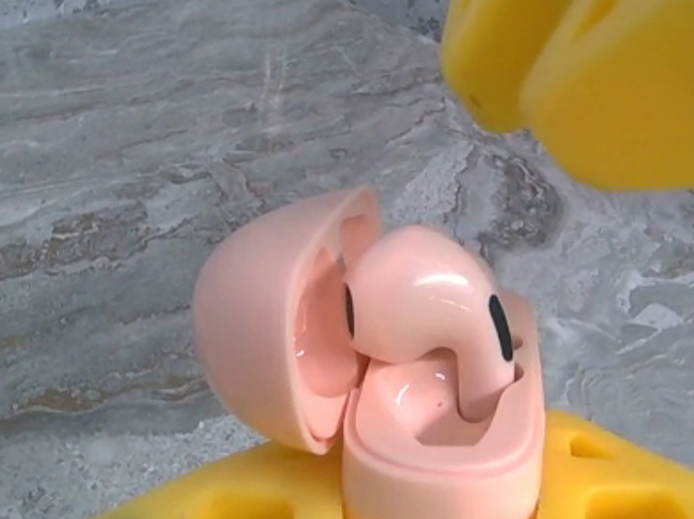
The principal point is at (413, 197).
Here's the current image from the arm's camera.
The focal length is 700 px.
Give the position of the pink earbud in the camera frame (x right, y down, z forward), in metres.

(0.001, 0.010, 0.070)

Write the position of the lid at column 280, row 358 relative to the camera as x, y, z, in metres, using the axes x right, y down, z forward.

(-0.012, 0.014, 0.062)

